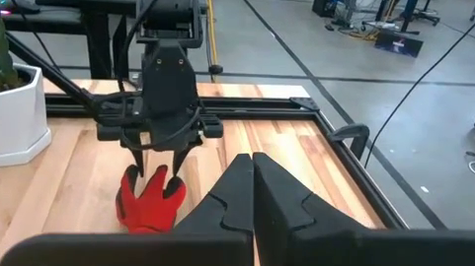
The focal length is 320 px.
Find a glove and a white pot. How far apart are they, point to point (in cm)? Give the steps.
Glove: at (147, 213), depth ≈ 42.4 cm
White pot: at (0, 119), depth ≈ 49.3 cm
Gap in the image plane ≈ 27.5 cm
Depth gap = 49.3 - 42.4 = 6.9 cm
Distance = √(gap in the image plane² + depth gap²) = √(27.5² + 6.9²) = 28.4 cm
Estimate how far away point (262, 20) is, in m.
4.751
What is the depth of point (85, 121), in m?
0.677
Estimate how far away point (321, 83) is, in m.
3.055
